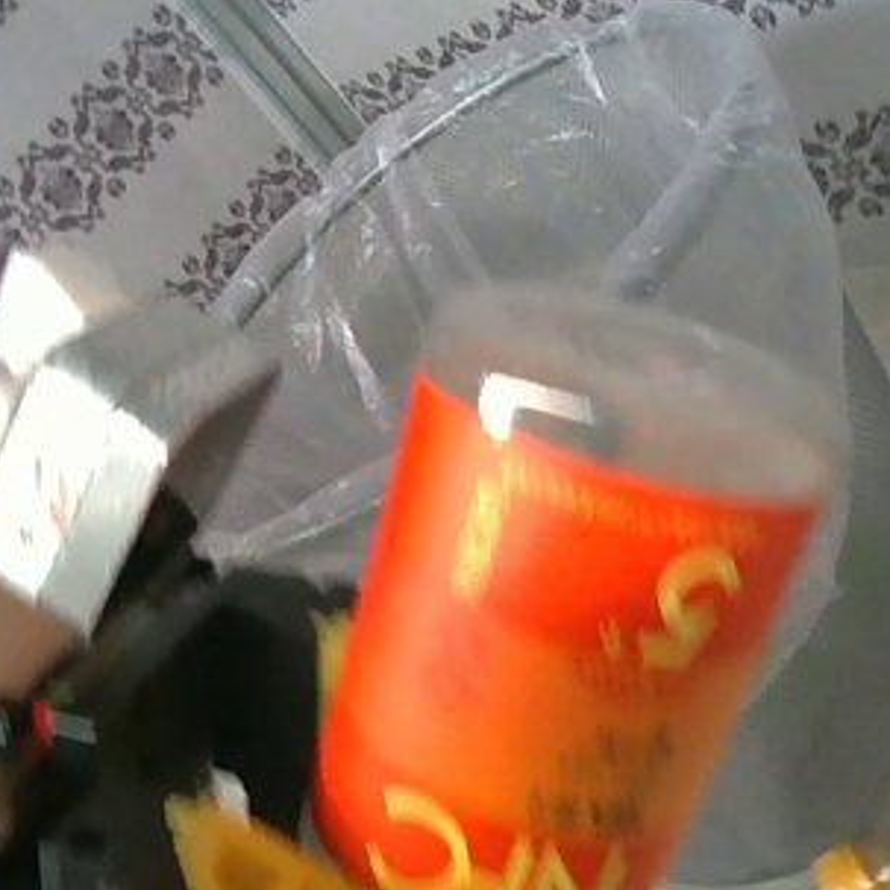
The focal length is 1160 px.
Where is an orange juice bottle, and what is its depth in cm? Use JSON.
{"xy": [615, 471], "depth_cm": 13.7}
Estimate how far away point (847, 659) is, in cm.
39.6
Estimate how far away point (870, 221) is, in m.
0.665
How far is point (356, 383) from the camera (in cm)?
53.0
